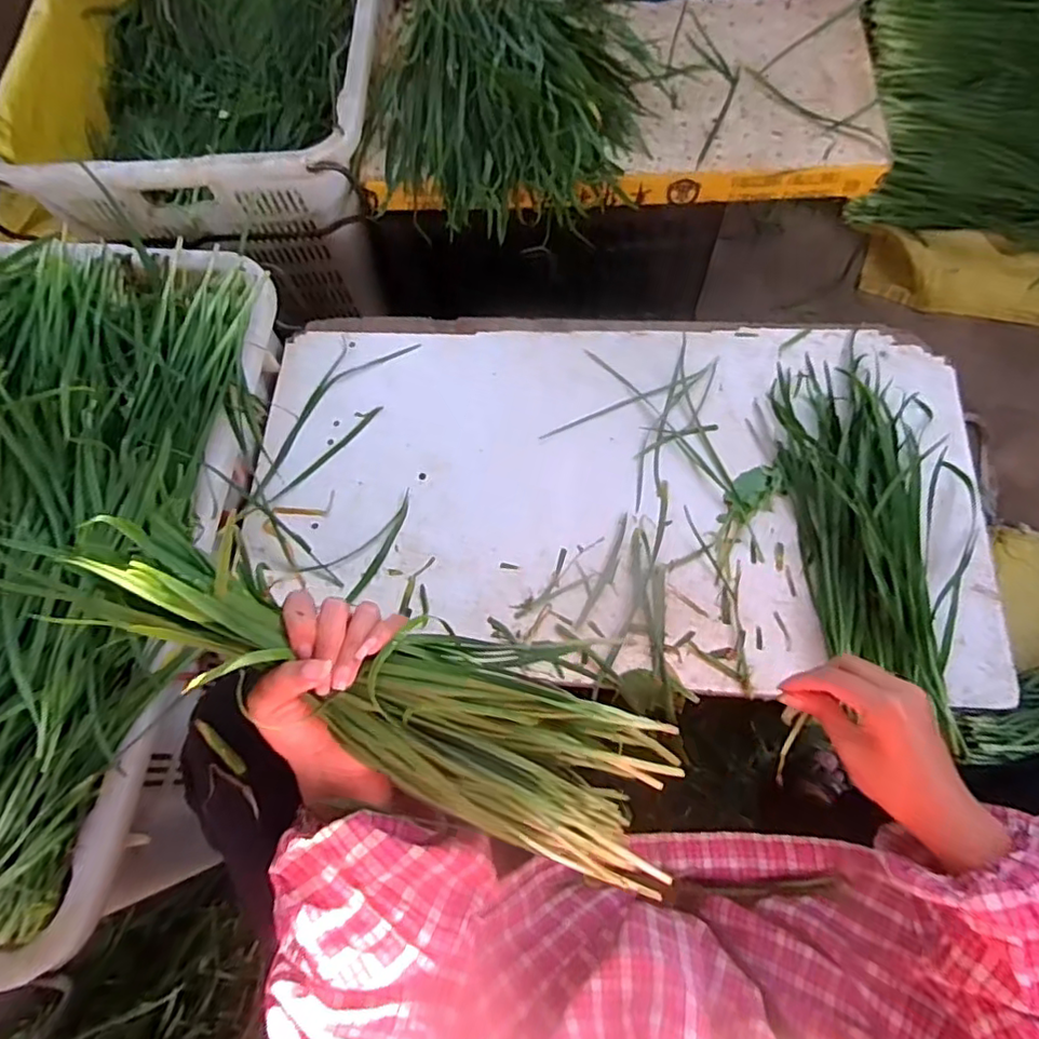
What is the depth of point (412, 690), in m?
0.312
